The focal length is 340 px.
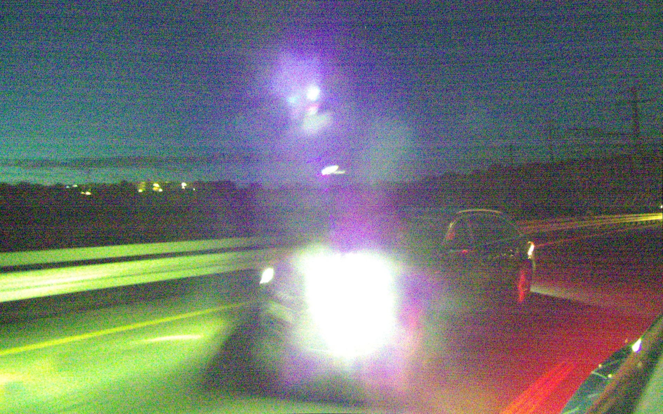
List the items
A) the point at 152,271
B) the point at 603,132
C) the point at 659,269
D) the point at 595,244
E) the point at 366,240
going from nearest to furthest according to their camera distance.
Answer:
1. the point at 366,240
2. the point at 659,269
3. the point at 595,244
4. the point at 152,271
5. the point at 603,132

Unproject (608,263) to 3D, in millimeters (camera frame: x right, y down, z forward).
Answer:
(7074, 1469, 8605)

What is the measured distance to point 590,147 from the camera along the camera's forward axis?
65.8 meters

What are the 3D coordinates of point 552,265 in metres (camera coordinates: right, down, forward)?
(5.52, 1.48, 8.41)

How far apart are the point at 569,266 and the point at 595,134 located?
7891 centimetres

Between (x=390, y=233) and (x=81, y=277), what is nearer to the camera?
(x=390, y=233)

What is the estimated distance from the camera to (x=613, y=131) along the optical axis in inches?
2616

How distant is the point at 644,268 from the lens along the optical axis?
805 centimetres

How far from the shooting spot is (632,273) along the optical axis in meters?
7.44

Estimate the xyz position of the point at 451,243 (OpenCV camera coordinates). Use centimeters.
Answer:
(160, 50, 440)

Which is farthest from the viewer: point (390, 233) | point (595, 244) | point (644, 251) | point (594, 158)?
point (594, 158)

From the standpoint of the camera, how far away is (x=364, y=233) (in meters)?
5.08

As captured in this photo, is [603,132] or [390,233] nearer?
[390,233]

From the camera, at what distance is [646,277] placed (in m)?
7.08

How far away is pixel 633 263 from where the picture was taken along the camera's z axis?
874cm

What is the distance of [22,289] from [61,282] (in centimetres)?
771

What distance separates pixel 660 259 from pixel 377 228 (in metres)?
9.46

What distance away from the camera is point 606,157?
230ft

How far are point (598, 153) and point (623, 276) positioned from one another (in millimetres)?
79325

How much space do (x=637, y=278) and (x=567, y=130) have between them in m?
71.0

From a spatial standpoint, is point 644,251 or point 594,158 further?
point 594,158

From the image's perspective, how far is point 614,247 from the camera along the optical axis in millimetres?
12098

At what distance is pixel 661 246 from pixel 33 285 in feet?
326
